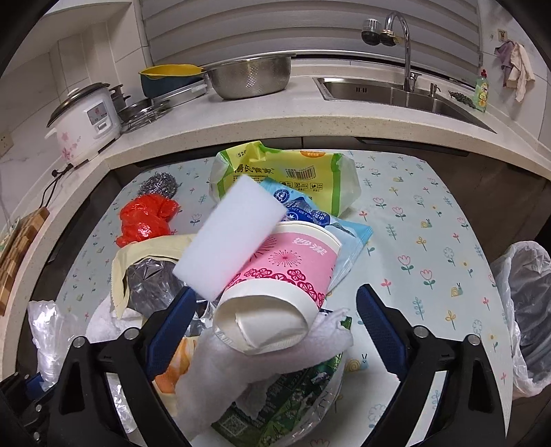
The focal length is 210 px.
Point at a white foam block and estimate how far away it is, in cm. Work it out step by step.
Position in the image: (234, 237)
Edges: (205, 220), (250, 256)
Apparent span = sqrt((250 - 205)**2 + (256 - 220)**2) = 58 px
True span ~ 3.0 cm
Depth = focal length * true span / apparent span = 210 * 3.0 / 58 = 10.9 cm
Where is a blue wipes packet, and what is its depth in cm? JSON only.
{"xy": [310, 213], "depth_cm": 19.2}
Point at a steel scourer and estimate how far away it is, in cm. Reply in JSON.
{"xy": [158, 184], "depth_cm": 32.3}
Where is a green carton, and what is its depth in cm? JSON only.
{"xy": [293, 395], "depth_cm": 10.9}
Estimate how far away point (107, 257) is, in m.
0.267
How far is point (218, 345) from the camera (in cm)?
11.5
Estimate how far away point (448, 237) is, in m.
0.209
